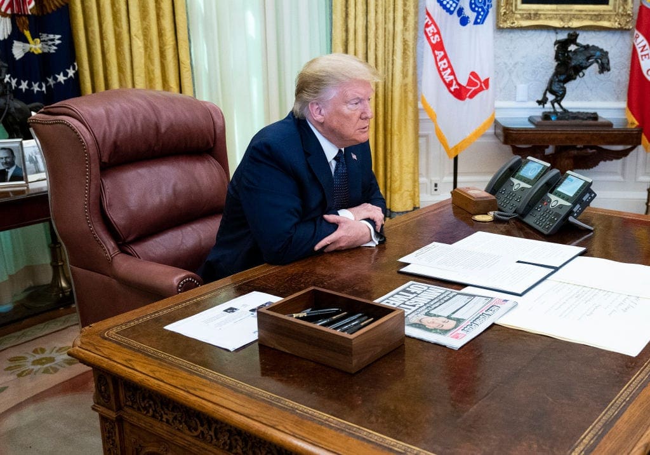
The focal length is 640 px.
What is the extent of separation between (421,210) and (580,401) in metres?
1.42

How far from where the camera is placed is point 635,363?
3.88 feet

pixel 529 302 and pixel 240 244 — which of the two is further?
pixel 240 244

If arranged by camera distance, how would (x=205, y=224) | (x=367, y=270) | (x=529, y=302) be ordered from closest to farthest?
(x=529, y=302) < (x=367, y=270) < (x=205, y=224)

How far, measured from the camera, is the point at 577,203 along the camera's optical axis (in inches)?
80.8

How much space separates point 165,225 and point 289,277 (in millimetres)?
848

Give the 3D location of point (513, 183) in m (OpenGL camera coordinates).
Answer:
(0.70, 0.16, -2.39)

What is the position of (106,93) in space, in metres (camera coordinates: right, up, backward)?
(-0.80, 0.49, -2.36)

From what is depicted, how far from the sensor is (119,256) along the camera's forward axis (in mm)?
2201

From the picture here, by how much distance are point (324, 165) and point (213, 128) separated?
0.74m

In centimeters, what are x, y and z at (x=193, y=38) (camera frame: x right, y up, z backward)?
(-85, 123, -417)

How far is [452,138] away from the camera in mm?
4512

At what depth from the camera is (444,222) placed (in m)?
2.28

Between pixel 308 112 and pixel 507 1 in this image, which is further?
pixel 507 1

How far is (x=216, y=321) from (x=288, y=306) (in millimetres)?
201

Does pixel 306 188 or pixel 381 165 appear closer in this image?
pixel 306 188

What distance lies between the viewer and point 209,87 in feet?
14.0

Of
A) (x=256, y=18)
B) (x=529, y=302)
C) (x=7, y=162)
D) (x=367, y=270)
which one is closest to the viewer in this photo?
(x=529, y=302)

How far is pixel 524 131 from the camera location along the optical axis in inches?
169

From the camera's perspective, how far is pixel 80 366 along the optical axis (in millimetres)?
2869

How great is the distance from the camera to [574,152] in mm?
4410

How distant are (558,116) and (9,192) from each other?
3452 millimetres

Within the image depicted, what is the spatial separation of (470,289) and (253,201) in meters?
0.73
